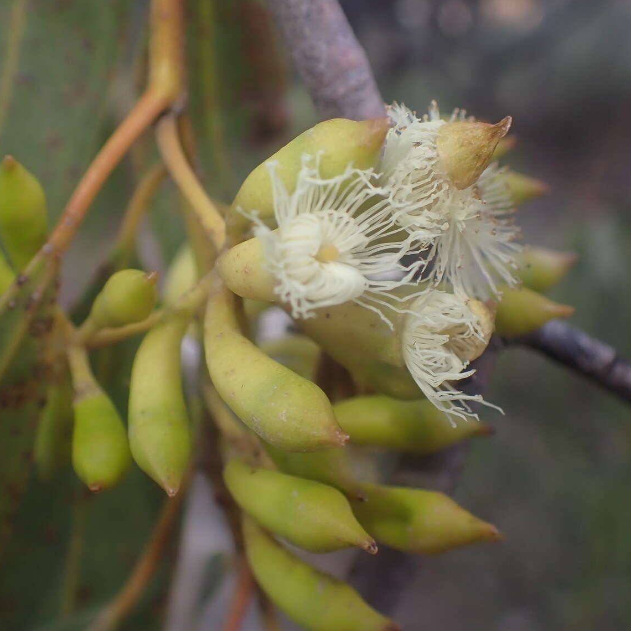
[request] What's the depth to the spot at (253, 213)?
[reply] 3.9 in
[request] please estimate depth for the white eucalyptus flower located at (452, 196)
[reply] 4.0 in
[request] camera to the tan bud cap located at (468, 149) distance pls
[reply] 3.8 in
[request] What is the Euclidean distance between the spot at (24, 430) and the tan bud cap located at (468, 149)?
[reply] 2.2 in
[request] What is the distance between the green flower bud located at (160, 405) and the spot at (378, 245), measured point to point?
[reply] 1.0 in
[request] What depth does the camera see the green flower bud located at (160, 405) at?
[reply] 4.0 in
